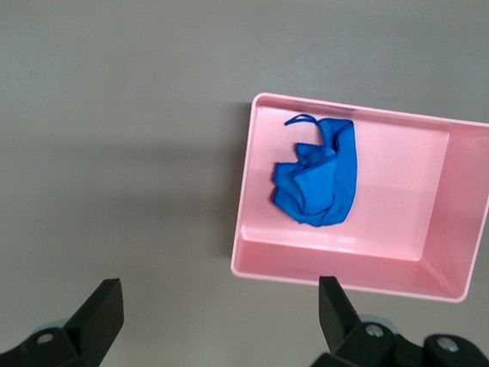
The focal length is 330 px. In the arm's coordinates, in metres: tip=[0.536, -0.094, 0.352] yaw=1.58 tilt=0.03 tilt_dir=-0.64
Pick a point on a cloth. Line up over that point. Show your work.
Cloth: at (318, 174)
Spot straight below the gripper: (238, 167)
Error right in the image ≈ 0.116 m
Error up in the image ≈ -0.004 m
Image right, in the arm's axes = (cos(yaw), sin(yaw)) = (cos(1.58), sin(1.58)) = (-0.009, 1.000)
Image up, in the arm's axes = (-sin(yaw), cos(yaw)) = (-1.000, -0.009)
Move = error right × image right + error up × image up = 0.116 × (-0.009, 1.000) + (-0.004) × (-1.000, -0.009) = (0.003, 0.116) m
Goal = tip + move = (0.536, -0.094) + (0.003, 0.116) = (0.539, 0.022) m
Length of the move = √(0.003² + 0.116²) = 0.116 m
Lined up already (within 0.02 m)? 0.116 ≥ 0.02, so no
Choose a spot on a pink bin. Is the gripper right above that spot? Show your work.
Pink bin: at (352, 264)
Spot straight below the gripper: (238, 167)
Error right in the image ≈ 0.176 m
Error up in the image ≈ -0.148 m
Image right, in the arm's axes = (cos(yaw), sin(yaw)) = (cos(1.58), sin(1.58)) = (-0.009, 1.000)
Image up, in the arm's axes = (-sin(yaw), cos(yaw)) = (-1.000, -0.009)
Move = error right × image right + error up × image up = 0.176 × (-0.009, 1.000) + (-0.148) × (-1.000, -0.009) = (0.146, 0.177) m
Goal = tip + move = (0.536, -0.094) + (0.146, 0.177) = (0.682, 0.083) m
Length of the move = √(0.146² + 0.177²) = 0.229 m
Lined up (within 0.02 m)? 0.229 ≥ 0.02, so no
